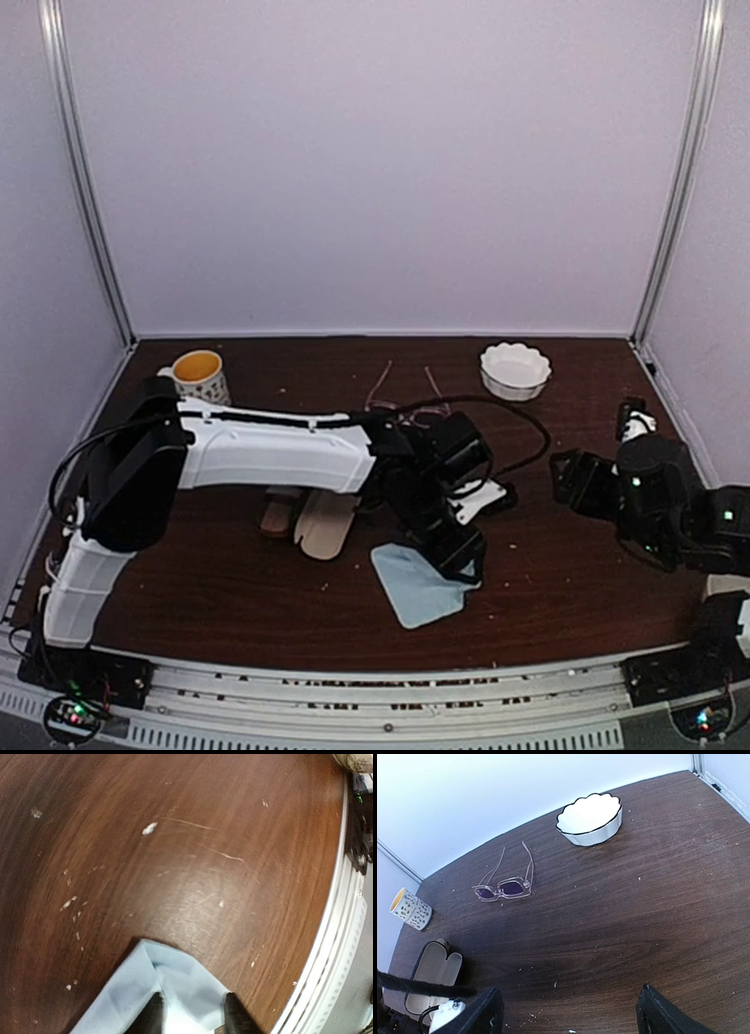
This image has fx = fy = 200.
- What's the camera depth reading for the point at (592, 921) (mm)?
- 282 mm.
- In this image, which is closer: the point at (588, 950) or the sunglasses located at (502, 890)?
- The point at (588, 950).
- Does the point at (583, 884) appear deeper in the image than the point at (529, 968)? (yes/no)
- Yes.
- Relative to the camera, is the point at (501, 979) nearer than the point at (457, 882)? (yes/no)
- Yes.
